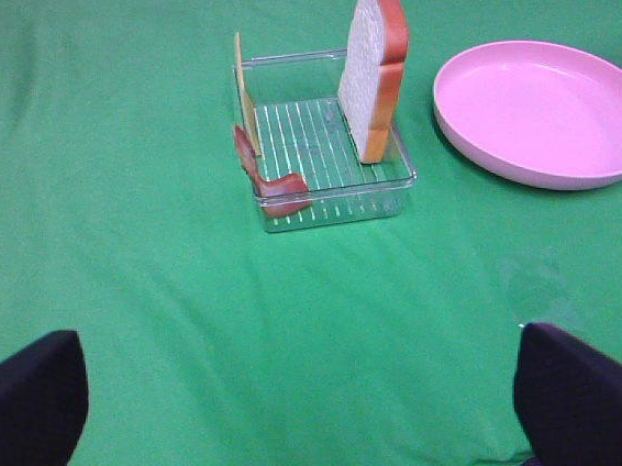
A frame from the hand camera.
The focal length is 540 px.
Question: Right or left: which way to slide the gripper toward the bread slice?
Answer: right

Question: in my own camera frame should I move up or down so I'm pointing straight at the bread slice
Answer: up

Question: How far should I advance the hand so its fingertips are level with the bread slice?
Answer: 0.364 m

